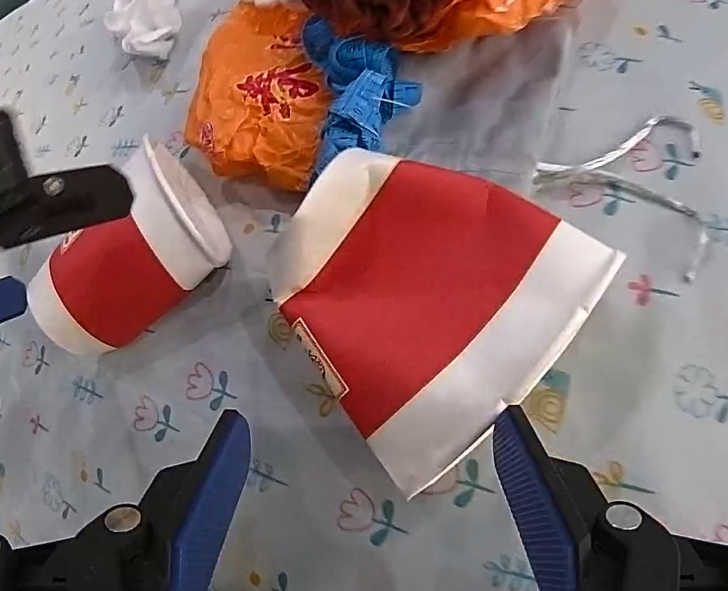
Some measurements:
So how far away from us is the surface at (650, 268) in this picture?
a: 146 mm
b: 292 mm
a: 146 mm

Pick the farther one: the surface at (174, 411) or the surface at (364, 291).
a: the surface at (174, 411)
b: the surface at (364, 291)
a: the surface at (174, 411)

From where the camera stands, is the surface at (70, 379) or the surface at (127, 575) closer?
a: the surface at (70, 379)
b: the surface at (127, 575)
b: the surface at (127, 575)

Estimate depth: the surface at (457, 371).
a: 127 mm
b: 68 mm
a: 127 mm

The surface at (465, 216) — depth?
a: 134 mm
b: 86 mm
a: 134 mm

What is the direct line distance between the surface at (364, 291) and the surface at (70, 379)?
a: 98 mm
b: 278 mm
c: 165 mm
c: 165 mm

